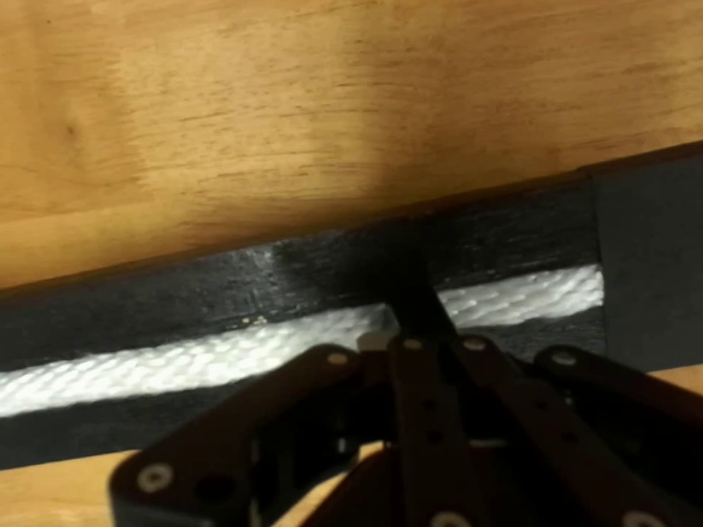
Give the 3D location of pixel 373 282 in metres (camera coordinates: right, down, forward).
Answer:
(0.007, 0.006, 0.170)

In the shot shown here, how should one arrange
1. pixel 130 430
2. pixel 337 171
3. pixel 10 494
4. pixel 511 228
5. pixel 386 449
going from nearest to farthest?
pixel 386 449 < pixel 511 228 < pixel 130 430 < pixel 337 171 < pixel 10 494

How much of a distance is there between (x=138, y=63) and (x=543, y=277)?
0.165 m

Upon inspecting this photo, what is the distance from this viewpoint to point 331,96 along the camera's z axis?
0.670 ft

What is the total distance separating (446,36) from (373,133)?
1.66 inches

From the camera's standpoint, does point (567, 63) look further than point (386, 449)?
Yes

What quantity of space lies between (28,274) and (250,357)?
125mm

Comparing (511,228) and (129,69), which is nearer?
(511,228)

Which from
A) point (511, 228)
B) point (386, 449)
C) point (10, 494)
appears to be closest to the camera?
point (386, 449)

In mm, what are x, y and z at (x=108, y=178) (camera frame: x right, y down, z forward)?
(-100, -35, 216)

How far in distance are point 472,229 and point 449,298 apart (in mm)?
23

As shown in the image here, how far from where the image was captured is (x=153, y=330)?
0.177 m

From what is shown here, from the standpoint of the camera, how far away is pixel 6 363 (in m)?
0.181

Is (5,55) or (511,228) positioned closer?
(511,228)

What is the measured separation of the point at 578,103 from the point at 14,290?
0.703ft

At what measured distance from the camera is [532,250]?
166 mm

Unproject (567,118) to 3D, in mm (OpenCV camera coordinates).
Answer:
(80, -54, 205)

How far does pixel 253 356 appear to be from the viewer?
17.8 cm

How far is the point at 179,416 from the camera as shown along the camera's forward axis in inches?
7.29

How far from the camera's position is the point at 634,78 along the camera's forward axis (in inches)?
7.90

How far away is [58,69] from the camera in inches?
7.99

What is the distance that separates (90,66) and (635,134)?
0.681 feet

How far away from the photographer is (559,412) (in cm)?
9.8
